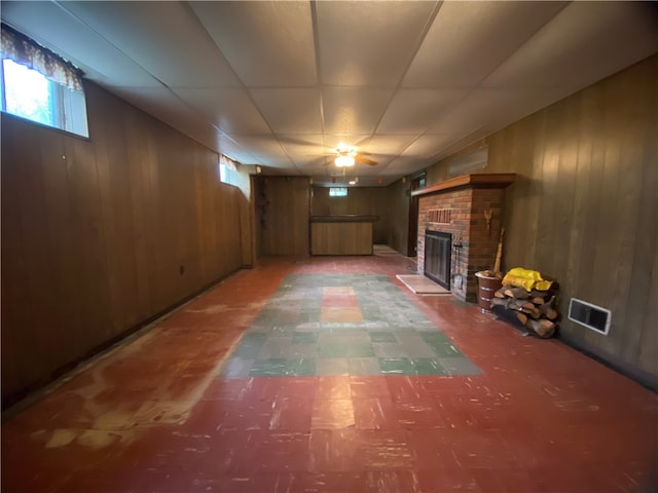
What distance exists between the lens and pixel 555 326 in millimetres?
2451

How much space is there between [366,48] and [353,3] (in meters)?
0.36

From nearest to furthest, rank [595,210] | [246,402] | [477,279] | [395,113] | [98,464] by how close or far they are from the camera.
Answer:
1. [98,464]
2. [246,402]
3. [595,210]
4. [395,113]
5. [477,279]

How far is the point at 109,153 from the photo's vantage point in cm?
225

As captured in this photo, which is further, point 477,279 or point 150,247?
point 477,279

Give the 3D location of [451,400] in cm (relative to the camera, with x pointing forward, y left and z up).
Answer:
(164, -78, -97)

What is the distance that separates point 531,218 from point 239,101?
3268 millimetres

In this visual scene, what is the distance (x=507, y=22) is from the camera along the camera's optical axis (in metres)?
1.44

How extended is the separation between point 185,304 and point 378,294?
2655 millimetres

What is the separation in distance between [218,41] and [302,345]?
7.59ft

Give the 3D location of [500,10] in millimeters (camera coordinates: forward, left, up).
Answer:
(1364, -903, 1244)

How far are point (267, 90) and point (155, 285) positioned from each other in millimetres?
2346

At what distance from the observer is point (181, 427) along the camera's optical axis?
1431 mm

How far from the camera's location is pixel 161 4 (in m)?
1.32

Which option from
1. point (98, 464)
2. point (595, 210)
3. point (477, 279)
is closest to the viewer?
point (98, 464)

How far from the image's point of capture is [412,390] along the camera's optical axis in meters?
1.72

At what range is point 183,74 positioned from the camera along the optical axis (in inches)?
76.9

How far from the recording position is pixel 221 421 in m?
1.48

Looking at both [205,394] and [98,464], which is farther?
[205,394]

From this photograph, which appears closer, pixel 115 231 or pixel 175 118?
pixel 115 231

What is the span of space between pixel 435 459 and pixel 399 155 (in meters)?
4.34

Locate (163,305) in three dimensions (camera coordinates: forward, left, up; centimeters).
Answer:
(302, 193, -69)

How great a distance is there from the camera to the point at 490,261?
3418mm
